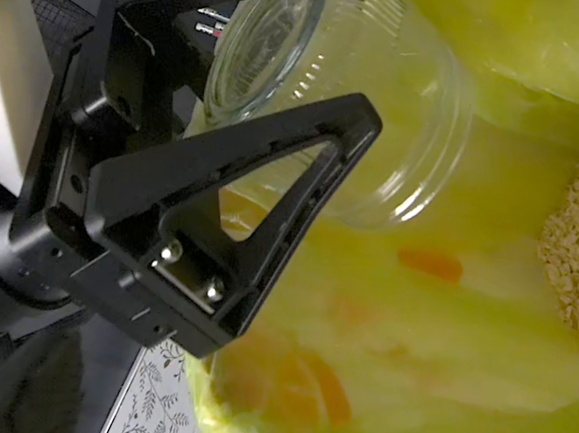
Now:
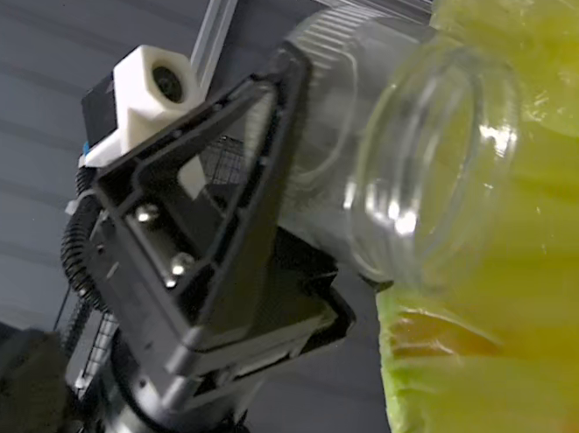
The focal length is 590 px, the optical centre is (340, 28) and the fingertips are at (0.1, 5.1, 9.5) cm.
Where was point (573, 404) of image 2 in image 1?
[339, 285]
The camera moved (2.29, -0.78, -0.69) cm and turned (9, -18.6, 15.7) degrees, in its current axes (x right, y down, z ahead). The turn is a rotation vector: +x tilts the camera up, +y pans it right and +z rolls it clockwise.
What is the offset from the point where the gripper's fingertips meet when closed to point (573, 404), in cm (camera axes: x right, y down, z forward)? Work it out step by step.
In image 1: (339, 285)
Lens distortion: small, but non-square pixels can throw off triangulation
Estimated depth ≈ 23.8 cm
Right of the camera ≈ 9.4 cm
Down from the camera ≈ 14.2 cm
From the fingertips = (right, down, depth) - fingertips = (9.4, 14.2, 23.8) - (0.1, 5.1, 9.5) = (9.3, 9.1, 14.3) cm
Between the fingers? no
